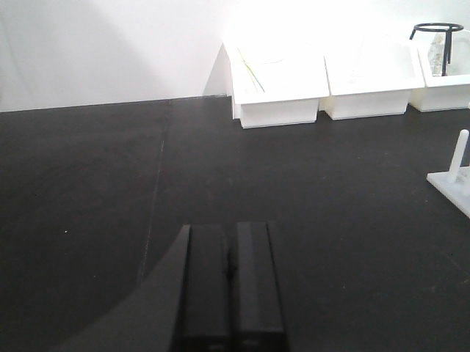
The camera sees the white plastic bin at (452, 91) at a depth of 620 millimetres.
